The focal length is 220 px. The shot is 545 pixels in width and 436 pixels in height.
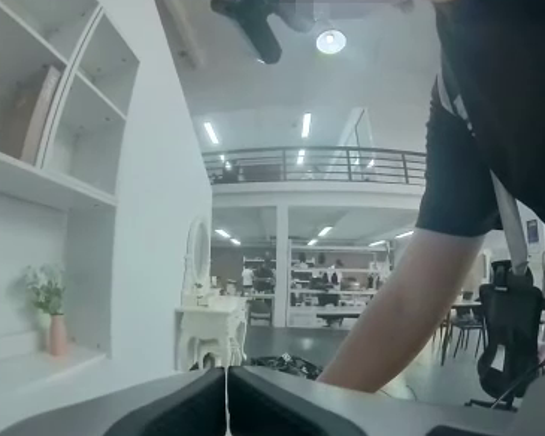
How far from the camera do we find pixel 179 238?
1.747 m

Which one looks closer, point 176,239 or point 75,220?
point 75,220

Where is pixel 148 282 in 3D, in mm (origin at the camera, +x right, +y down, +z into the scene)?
(-748, 386, 1189)

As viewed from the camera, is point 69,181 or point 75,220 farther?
point 75,220

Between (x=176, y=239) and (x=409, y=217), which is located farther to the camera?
(x=409, y=217)

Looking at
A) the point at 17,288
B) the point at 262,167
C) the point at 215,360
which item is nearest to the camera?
the point at 17,288

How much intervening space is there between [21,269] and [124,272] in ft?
1.857

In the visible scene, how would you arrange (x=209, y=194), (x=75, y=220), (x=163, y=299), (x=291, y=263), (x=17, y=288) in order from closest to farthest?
(x=17, y=288) < (x=75, y=220) < (x=163, y=299) < (x=209, y=194) < (x=291, y=263)

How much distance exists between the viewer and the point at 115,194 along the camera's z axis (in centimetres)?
61.8

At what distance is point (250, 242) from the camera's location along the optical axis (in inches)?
233.32

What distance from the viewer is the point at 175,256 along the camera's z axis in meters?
1.648

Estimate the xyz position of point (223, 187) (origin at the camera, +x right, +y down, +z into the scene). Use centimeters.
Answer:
(-110.7, -72.2, 511.5)

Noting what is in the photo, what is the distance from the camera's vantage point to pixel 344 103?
5.714 meters

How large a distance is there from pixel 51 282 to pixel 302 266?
15.814 ft

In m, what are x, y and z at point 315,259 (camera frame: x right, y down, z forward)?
(1.088, 0.995, 5.605)

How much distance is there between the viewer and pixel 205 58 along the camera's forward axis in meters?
5.050

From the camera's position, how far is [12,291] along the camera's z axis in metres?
0.359

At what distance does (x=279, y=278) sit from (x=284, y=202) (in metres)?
1.635

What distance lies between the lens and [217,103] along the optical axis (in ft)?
18.277

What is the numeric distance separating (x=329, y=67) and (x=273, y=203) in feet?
12.177

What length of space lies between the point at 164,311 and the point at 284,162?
15.502ft

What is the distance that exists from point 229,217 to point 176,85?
3.909m

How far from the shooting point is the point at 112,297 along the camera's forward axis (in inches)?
21.89
